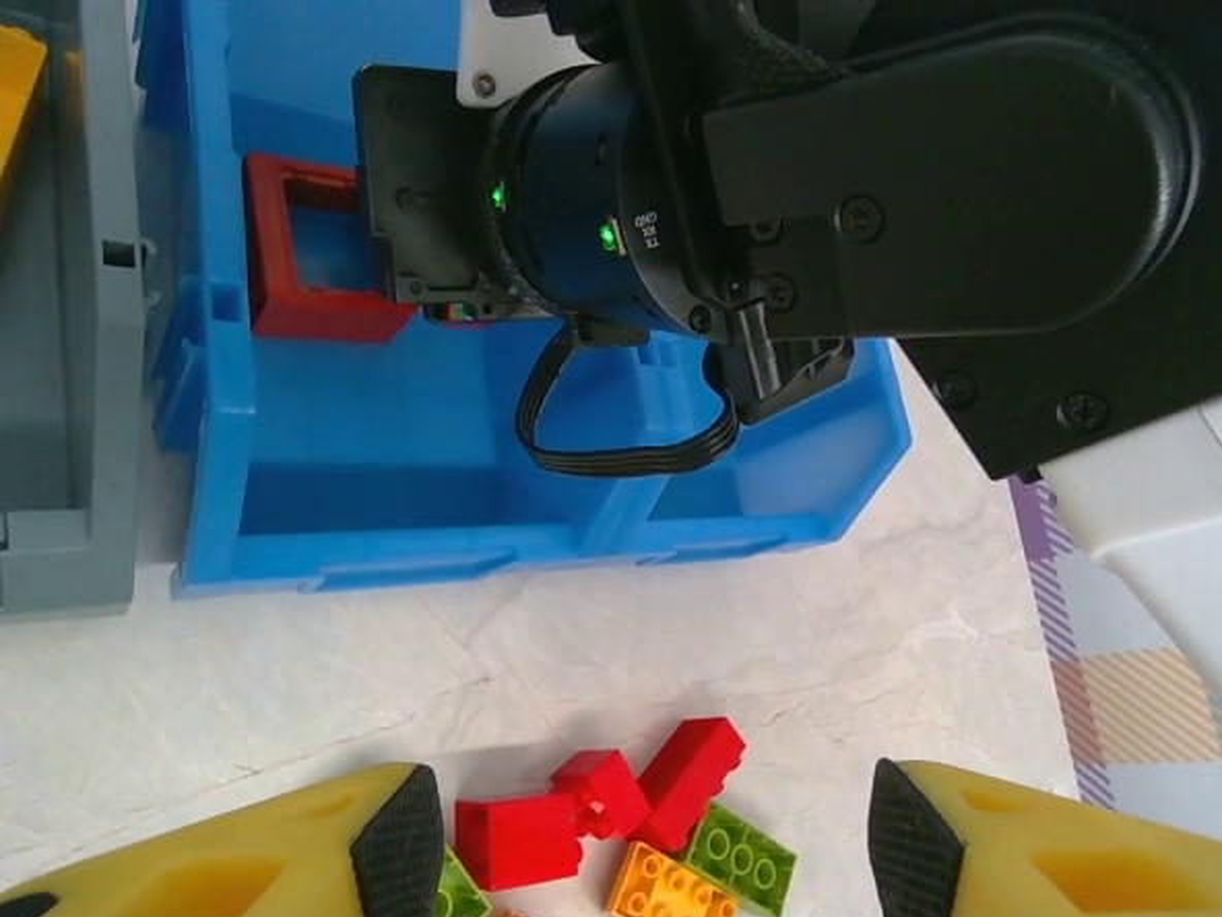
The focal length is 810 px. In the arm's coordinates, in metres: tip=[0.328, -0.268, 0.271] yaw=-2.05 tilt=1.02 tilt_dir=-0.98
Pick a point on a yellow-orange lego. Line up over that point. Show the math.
Yellow-orange lego: at (663, 899)
Spot straight below the gripper: (203, 819)
Gap right in the image: about 0.183 m
Gap up in the image: about -0.032 m
Image right, in the arm's axes = (cos(yaw), sin(yaw)) = (cos(-2.05), sin(-2.05)) = (-0.461, -0.887)
Image up, in the arm's axes = (-sin(yaw), cos(yaw)) = (0.887, -0.461)
Move = gap right * image right + gap up * image up = 0.183 * (-0.461, -0.887) + (-0.032) * (0.887, -0.461) = (-0.113, -0.148) m
Target = tip + move = (0.328, -0.268) + (-0.113, -0.148) = (0.215, -0.416) m
Length of the move = sqrt((-0.113)^2 + (-0.148)^2) = 0.186 m
Lined up to begin with (within 0.02 m)? 0.186 >= 0.02, so no
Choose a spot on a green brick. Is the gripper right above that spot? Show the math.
Green brick: at (731, 851)
Spot straight below the gripper: (203, 819)
Gap right in the image: about 0.221 m
Gap up in the image: about -0.013 m
Image right, in the arm's axes = (cos(yaw), sin(yaw)) = (cos(-2.05), sin(-2.05)) = (-0.461, -0.887)
Image up, in the arm's axes = (-sin(yaw), cos(yaw)) = (0.887, -0.461)
Move = gap right * image right + gap up * image up = 0.221 * (-0.461, -0.887) + (-0.013) * (0.887, -0.461) = (-0.113, -0.190) m
Target = tip + move = (0.328, -0.268) + (-0.113, -0.190) = (0.215, -0.458) m
Length of the move = sqrt((-0.113)^2 + (-0.190)^2) = 0.221 m
Lined up (within 0.02 m)? 0.221 >= 0.02, so no
